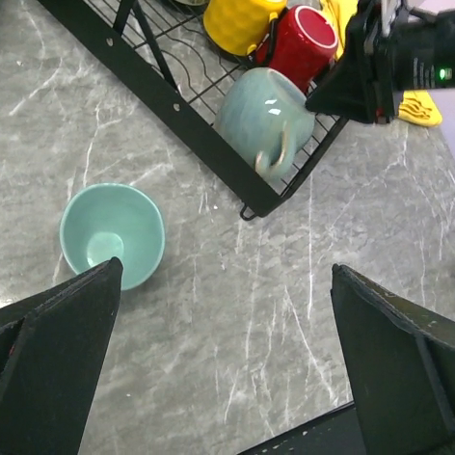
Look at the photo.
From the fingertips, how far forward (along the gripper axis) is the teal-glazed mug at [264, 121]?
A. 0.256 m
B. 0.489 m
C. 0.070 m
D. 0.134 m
A
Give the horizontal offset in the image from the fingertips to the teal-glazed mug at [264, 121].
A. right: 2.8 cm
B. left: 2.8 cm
A
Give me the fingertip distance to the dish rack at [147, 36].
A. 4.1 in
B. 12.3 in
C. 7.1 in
B
